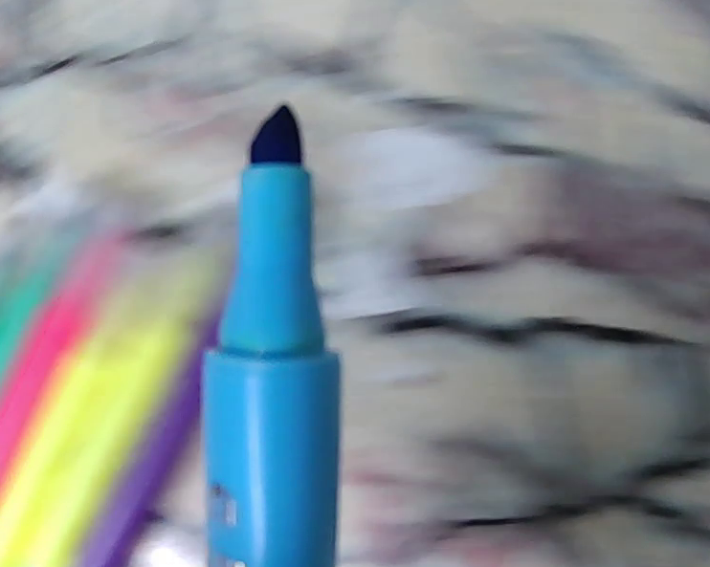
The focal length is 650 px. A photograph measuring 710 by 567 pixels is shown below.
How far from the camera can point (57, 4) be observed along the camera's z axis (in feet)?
0.70

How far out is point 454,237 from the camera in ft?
0.58

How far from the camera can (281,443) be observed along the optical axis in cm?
6.1

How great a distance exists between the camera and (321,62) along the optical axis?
190 mm

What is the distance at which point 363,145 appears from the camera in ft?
0.60

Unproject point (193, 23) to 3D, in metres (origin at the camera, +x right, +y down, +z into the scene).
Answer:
(-0.053, -0.088, 0.200)

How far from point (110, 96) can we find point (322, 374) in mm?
175

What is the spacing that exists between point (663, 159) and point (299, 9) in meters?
0.12

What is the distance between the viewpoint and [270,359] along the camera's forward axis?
0.204ft

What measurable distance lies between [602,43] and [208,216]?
0.434ft

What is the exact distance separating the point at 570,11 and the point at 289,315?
16.1cm

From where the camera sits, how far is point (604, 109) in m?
0.17

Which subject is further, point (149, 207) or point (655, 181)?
point (149, 207)

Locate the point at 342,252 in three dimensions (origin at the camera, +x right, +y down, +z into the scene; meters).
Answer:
(-0.004, -0.009, 0.180)

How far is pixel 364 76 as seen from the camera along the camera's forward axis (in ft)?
0.61

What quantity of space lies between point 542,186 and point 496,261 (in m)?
0.03

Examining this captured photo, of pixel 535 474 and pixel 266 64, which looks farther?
pixel 266 64

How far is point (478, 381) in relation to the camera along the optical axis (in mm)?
169

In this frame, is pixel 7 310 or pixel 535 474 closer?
pixel 535 474

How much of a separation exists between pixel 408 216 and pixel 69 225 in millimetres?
109

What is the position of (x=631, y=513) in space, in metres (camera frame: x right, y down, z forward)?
(0.078, 0.064, 0.156)
